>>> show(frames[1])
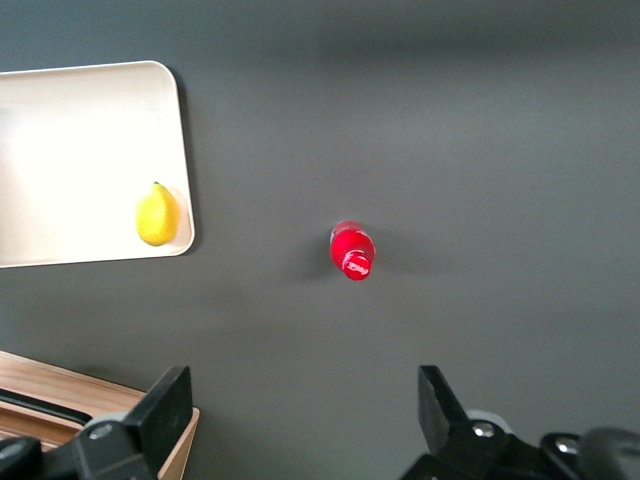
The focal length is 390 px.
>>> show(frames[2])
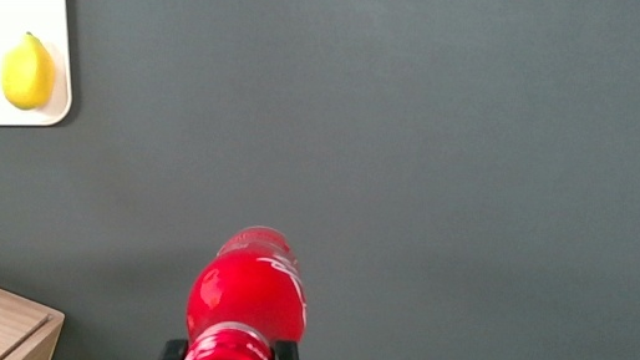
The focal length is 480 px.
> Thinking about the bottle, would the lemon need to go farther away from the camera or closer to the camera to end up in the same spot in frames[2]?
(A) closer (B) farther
A
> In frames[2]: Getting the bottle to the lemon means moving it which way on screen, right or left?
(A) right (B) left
B
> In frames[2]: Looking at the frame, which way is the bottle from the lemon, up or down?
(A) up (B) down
B
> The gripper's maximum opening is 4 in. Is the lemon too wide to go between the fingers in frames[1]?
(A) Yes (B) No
B
